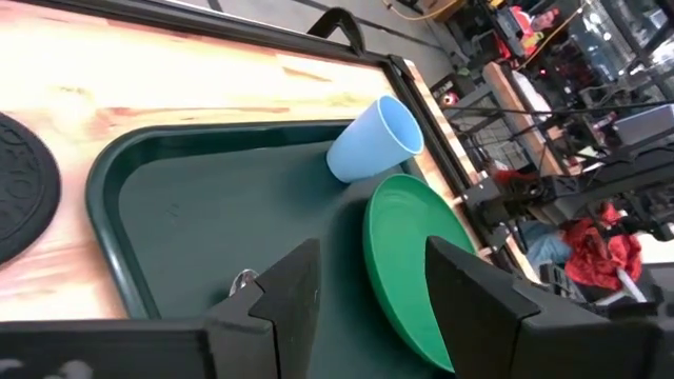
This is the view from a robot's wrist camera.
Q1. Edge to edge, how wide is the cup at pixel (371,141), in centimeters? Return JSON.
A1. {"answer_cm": 6.8}

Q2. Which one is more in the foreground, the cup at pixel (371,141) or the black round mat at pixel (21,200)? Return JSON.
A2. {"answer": "black round mat"}

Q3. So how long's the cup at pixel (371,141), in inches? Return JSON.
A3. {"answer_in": 4.7}

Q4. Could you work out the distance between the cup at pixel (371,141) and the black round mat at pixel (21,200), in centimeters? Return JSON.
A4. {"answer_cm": 28.7}

